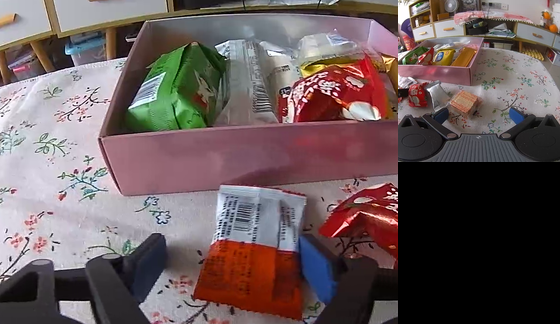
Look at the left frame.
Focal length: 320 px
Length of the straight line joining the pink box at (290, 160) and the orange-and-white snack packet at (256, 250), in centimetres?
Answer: roughly 6.0 centimetres
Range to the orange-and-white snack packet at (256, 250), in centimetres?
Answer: roughly 14.2 centimetres
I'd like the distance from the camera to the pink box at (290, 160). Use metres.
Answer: roughly 0.176 metres
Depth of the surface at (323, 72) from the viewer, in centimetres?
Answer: roughly 17.2 centimetres
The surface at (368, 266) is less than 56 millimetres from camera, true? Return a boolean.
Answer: false
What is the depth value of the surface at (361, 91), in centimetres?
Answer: roughly 15.5 centimetres
